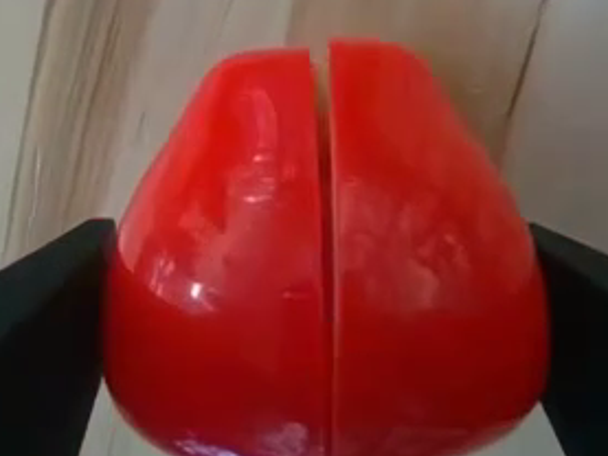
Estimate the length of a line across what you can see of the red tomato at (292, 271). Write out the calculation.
Real span ≈ 5.2 cm
Opposite edges: (105, 327), (515, 206)
Span in pixels = √((515 - 105)² + (327 - 206)²) = 427 px
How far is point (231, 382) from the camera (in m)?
0.078
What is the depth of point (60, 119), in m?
0.139
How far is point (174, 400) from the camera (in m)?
0.080
